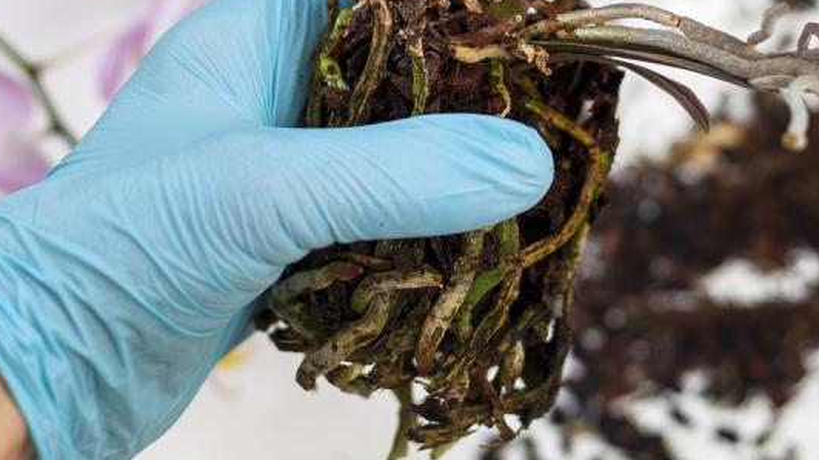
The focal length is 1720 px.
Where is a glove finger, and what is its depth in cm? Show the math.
Location: (399, 179)
Endpoints: (264, 197), (553, 163)
Apparent span = √((553 − 264)² + (197 − 163)²) = 291 px
True span ≈ 6.4 cm
Distance = focal length × true span ÷ apparent span = 1720 × 6.4 ÷ 291 = 37.8 cm
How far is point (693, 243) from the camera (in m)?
0.556
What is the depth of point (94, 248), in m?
0.398
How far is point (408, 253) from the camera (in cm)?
39.2
